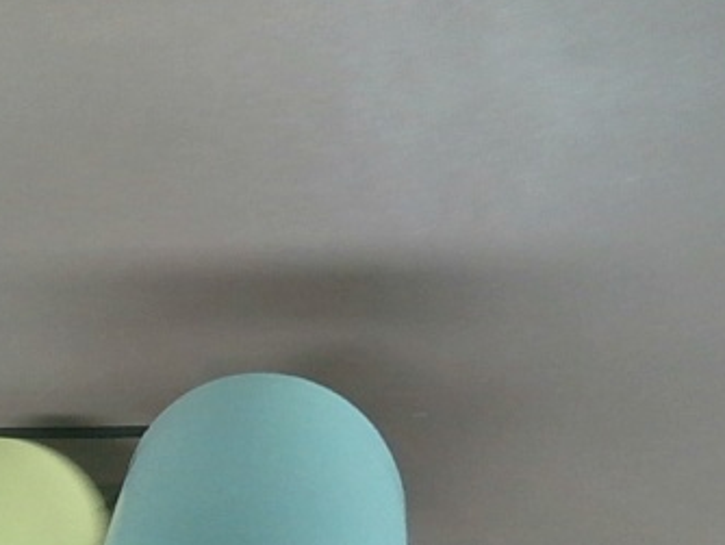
By my estimate, the spot at pixel column 428, row 44 is 36.7 cm from the camera.
The spot at pixel column 285, row 394 and the spot at pixel column 428, row 44 sit about 21.7 cm from each other.
In this image, the depth of the spot at pixel column 443, row 381 is roughly 38.4 cm.
The real-world distance between the spot at pixel column 222, row 220 and the spot at pixel column 194, row 324 is approximately 5.0 cm.
The spot at pixel column 194, row 324 appears at a camera distance of 38.4 cm.
In this image, the depth of the spot at pixel column 222, row 220 is roughly 37.8 cm.
Relative to the camera, the spot at pixel column 285, row 394 sits at a depth of 19.5 cm.
From where the picture was taken, the spot at pixel column 250, row 22 is about 36.8 cm away.
